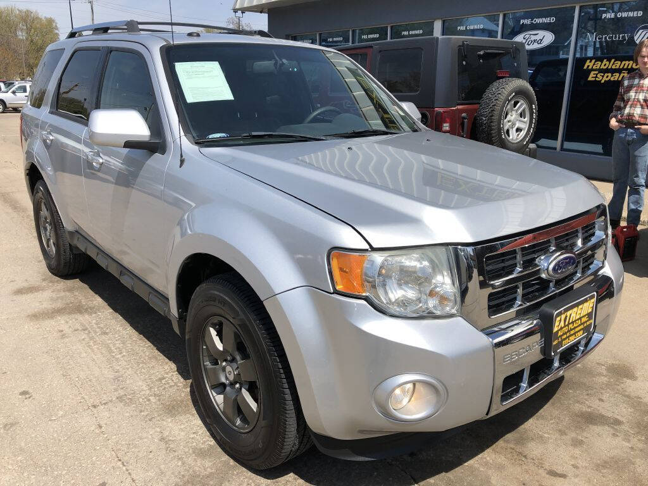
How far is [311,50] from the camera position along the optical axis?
12.0ft

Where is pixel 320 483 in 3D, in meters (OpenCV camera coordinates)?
(-0.01, 1.02, 2.46)

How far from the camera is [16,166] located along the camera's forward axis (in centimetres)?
1128

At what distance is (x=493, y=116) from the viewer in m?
6.67

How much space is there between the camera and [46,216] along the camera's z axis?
4730 millimetres

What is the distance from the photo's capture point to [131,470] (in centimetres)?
251

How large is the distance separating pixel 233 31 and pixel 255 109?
1126 millimetres

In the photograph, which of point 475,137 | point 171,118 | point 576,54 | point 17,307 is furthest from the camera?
point 576,54

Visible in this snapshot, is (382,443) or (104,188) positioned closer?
(382,443)

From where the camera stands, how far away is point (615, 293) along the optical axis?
8.58 ft

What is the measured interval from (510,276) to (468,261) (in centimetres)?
22

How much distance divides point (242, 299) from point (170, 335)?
181 cm

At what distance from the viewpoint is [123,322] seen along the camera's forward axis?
4.03 metres

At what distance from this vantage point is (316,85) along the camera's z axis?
3.47 meters

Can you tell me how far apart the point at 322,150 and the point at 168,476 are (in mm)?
1606

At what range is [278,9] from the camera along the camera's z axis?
16.3m

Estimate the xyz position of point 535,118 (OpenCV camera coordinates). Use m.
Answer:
(2.59, -1.53, 7.11)

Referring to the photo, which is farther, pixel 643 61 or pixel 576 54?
pixel 576 54

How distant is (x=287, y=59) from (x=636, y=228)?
12.3 feet

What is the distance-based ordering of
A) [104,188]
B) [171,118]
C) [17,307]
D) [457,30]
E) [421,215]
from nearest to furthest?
[421,215]
[171,118]
[104,188]
[17,307]
[457,30]

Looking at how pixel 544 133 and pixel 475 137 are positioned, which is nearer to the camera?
pixel 475 137

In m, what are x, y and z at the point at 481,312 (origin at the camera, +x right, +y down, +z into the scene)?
(0.55, 0.24, 2.03)

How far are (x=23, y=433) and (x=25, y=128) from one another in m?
3.05
